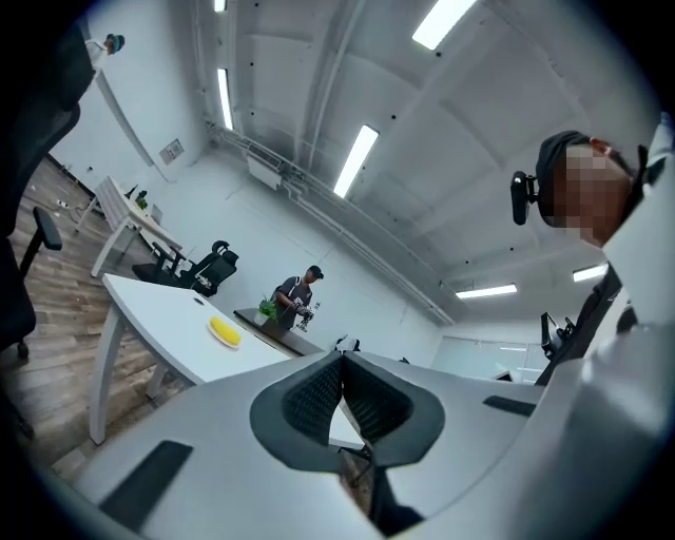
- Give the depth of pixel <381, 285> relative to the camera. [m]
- Close to 3.798 metres.
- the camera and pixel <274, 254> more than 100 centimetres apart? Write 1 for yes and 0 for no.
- 1
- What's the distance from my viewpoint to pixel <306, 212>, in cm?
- 357.2 centimetres.
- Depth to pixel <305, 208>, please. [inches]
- Somewhere near 123.6 inches.
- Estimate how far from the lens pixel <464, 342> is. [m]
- Approximately 3.125 metres.
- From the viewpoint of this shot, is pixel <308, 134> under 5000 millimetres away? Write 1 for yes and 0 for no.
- 1
